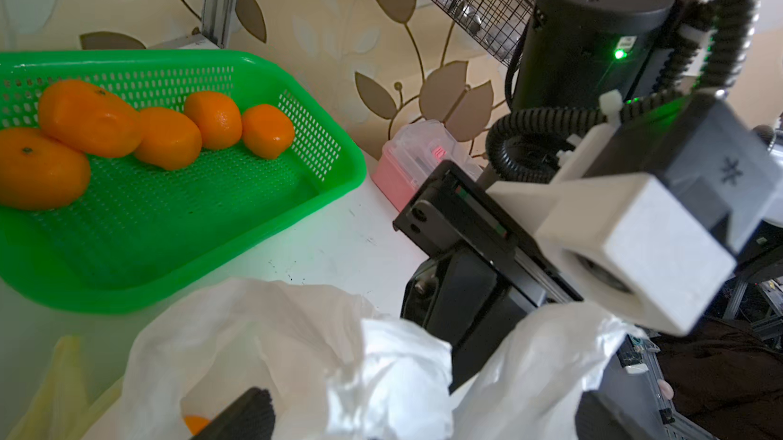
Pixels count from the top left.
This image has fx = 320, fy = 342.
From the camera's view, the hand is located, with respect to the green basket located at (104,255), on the right.
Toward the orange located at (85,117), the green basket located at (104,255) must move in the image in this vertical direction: up.
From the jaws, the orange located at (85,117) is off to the left as seen in the photo.
